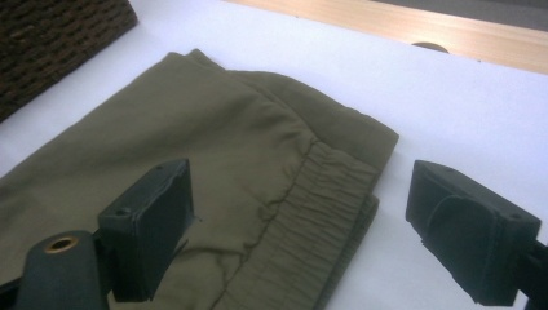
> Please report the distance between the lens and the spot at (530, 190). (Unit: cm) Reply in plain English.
Relative to the camera, the spot at (530, 190) sits at a depth of 19.3cm.
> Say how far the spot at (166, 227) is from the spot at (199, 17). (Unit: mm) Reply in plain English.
Measured point to point, the spot at (166, 227) and the spot at (199, 17) are 377mm apart.
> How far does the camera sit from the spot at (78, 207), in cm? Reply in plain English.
From the lens, the spot at (78, 207) is about 22.7cm away.
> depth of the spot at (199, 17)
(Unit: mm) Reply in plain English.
The camera is separated from the spot at (199, 17) by 383mm.
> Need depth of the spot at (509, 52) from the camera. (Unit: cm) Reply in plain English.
Seen from the camera, the spot at (509, 52) lies at a depth of 28.8cm.
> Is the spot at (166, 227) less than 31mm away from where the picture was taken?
nope
